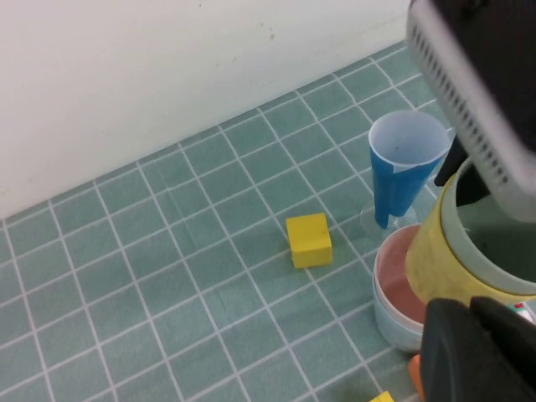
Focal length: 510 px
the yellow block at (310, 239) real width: 0.035m.
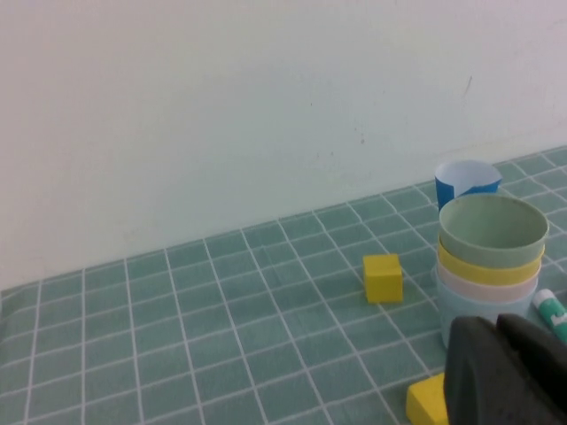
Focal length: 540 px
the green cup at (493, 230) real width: 0.078m.
